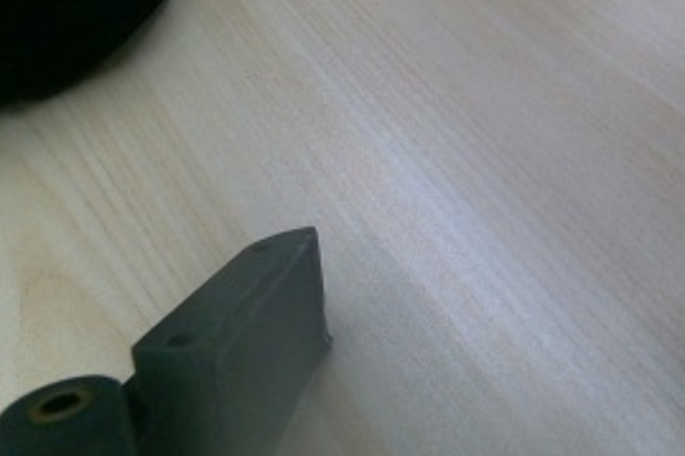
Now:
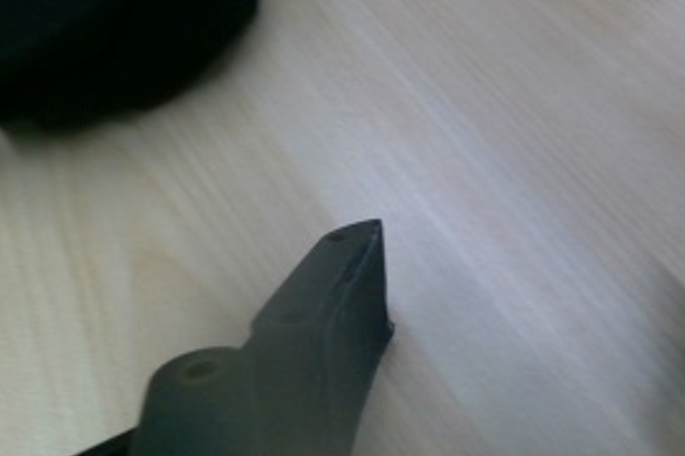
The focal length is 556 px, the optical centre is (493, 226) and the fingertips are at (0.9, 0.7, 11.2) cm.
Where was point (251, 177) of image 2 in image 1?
[158, 184]
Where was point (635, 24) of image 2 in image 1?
[573, 17]
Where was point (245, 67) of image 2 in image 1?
[157, 66]
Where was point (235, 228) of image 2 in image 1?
[138, 240]
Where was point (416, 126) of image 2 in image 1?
[339, 128]
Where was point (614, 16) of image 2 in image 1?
[552, 10]
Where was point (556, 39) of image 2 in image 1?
[490, 35]
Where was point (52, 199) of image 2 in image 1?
out of view
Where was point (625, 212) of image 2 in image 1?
[558, 215]
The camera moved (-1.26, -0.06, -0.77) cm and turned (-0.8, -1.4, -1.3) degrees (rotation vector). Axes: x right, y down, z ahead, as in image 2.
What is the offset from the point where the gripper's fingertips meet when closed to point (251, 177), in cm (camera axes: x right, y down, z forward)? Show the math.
Match in image 1: (158, 184)
Lens distortion: small
Without the rotation = (158, 184) rotated by (0.8, 1.4, 1.3) degrees = (177, 169)
Shift in x = 177 - 251 = -74 px
Pixels from centre = 177 - 493 = -316 px
Depth = (focal length * move right - pixels from centre * move ahead) / shift = (556 * (-1.26) - (-316) * (-0.77)) / (-74) = (-700.56 - 243.32) / (-74) = -943.88 / (-74) = 12.8 cm
Right of the camera = (x - centre x) * depth / focal length = (251 - 493) * 12.8 / 556 = -5.6 cm
Down from the camera = (y - centre y) * depth / focal length = (177 - 226) * 12.8 / 556 = -1.1 cm
From the fingertips = (right, down, depth) - fingertips = (-5.6, -1.1, 12.8) - (0.9, 0.7, 11.2) = (-6.5, -1.8, 1.6) cm
Is that point where the fingertips would close? no
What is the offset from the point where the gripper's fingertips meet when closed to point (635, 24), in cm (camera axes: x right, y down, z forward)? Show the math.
Match in image 1: (573, 17)
Lens distortion: small
Without the rotation = (573, 17) rotated by (0.8, 1.4, 1.3) degrees = (592, 9)
Shift in x = 592 - 635 = -43 px
Pixels from centre = 592 - 493 = 99 px
Depth = (focal length * move right - pixels from centre * move ahead) / shift = (556 * (-1.26) - 99 * (-0.77)) / (-43) = (-700.56 - (-76.23)) / (-43) = -624.33 / (-43) = 14.5 cm
Right of the camera = (x - centre x) * depth / focal length = (635 - 493) * 14.5 / 556 = 3.7 cm
Down from the camera = (y - centre y) * depth / focal length = (24 - 226) * 14.5 / 556 = -5.3 cm
From the fingertips = (right, down, depth) - fingertips = (3.7, -5.3, 14.5) - (0.9, 0.7, 11.2) = (2.8, -6.0, 3.3) cm
Is that point where the fingertips would close? no
